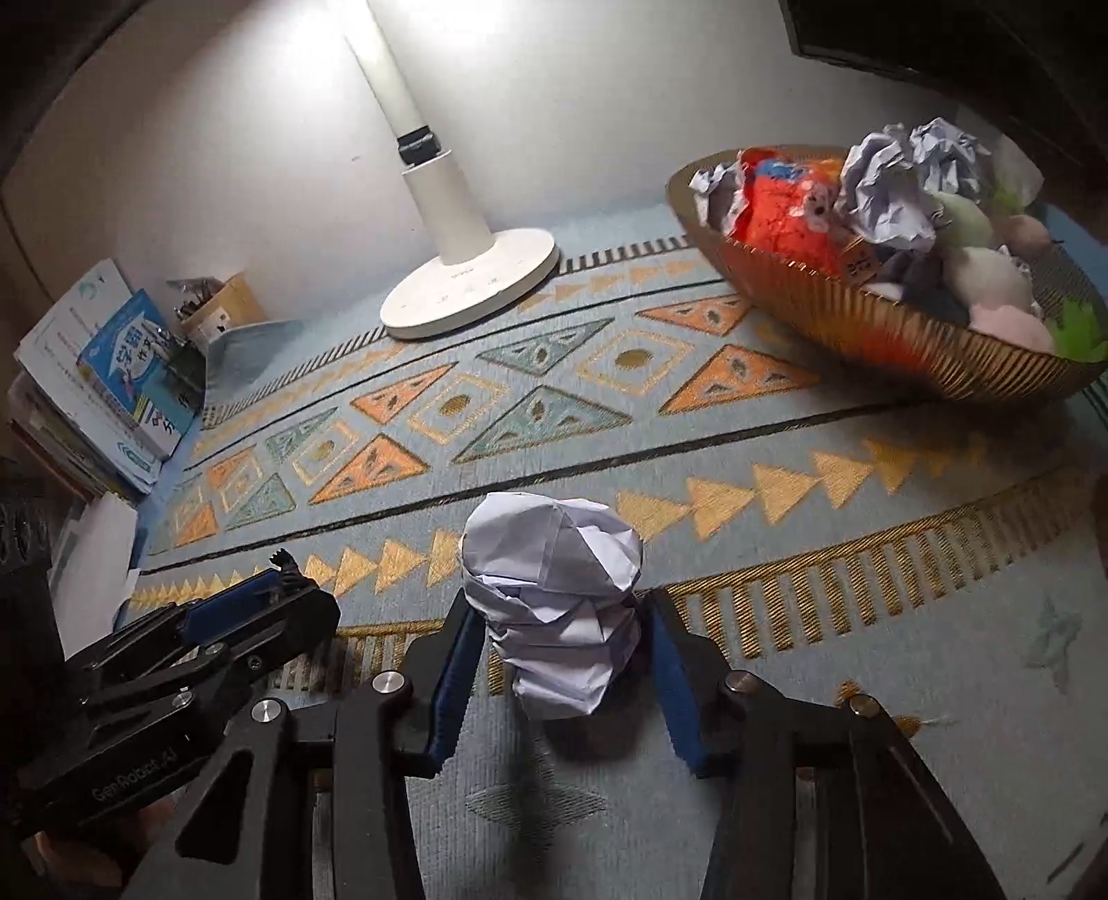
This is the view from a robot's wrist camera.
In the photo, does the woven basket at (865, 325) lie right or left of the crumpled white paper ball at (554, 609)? right
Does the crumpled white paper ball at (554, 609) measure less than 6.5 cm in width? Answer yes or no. yes
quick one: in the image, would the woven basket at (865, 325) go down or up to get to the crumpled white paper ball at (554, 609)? down
